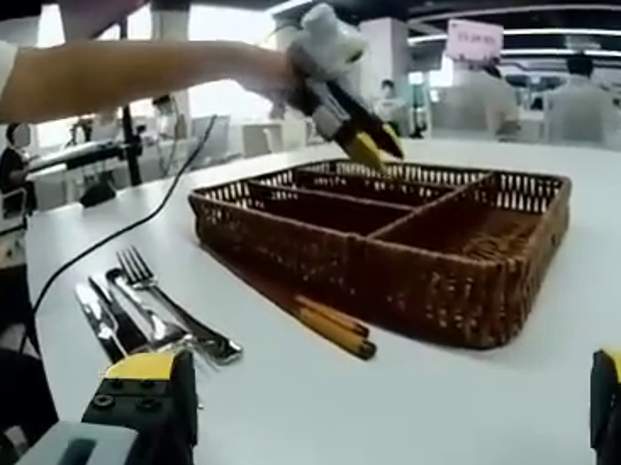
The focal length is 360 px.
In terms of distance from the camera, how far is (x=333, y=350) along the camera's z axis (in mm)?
203

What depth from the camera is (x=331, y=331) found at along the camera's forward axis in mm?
211

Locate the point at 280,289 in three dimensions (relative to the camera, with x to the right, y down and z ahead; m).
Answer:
(-0.023, 0.043, 0.275)

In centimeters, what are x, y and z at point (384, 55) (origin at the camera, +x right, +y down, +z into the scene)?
(90.9, -235.0, 429.5)

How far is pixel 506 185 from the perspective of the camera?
1.194 ft

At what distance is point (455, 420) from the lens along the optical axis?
0.138 meters

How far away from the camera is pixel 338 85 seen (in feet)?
1.344

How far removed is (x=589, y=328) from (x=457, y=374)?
97 mm

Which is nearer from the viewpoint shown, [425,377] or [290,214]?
[425,377]

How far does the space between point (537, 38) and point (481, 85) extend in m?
2.916

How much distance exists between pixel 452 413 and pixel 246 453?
9.4cm

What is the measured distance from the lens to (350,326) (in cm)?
20.8

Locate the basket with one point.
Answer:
[384, 240]

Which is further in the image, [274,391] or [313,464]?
[274,391]

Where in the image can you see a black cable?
(143, 226)

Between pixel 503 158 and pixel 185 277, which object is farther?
pixel 503 158

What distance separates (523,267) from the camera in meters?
0.162

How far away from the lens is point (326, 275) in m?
0.249

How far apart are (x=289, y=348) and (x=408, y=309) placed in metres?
0.075
